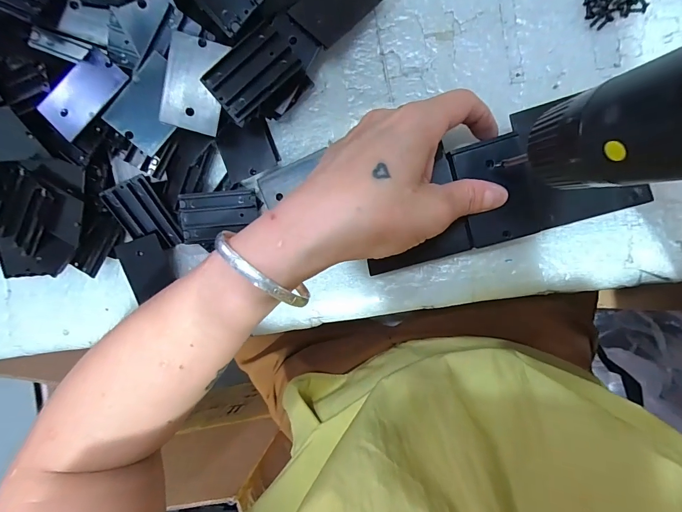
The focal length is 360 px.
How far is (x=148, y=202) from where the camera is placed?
25.3 centimetres

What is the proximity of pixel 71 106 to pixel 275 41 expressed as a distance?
13.5cm

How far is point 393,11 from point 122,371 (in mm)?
269

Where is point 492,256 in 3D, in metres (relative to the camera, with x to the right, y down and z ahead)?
(0.100, 0.000, 0.236)

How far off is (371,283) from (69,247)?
21.5 cm

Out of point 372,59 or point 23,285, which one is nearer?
point 372,59

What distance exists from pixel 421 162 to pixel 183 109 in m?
0.156

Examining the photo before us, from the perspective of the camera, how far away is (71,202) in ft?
0.812

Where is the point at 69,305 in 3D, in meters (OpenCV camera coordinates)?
(-0.223, 0.041, 0.295)

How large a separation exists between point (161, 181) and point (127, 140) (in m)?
0.032

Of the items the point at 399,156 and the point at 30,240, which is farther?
the point at 30,240

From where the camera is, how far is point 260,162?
0.830 feet

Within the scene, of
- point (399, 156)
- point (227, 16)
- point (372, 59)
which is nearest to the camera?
point (399, 156)

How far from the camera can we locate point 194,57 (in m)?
0.221

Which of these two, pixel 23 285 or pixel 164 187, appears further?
pixel 23 285

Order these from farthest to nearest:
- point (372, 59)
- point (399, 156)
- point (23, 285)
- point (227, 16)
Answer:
point (23, 285)
point (372, 59)
point (227, 16)
point (399, 156)

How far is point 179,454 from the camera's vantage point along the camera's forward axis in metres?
0.651

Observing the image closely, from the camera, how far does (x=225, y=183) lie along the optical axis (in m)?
0.260

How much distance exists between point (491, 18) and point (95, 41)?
0.254 meters

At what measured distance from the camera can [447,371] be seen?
0.830ft

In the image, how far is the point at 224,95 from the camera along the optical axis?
222 millimetres

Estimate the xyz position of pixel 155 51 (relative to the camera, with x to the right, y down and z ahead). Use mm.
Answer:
(-115, -126, 221)

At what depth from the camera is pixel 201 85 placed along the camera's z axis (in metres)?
0.223
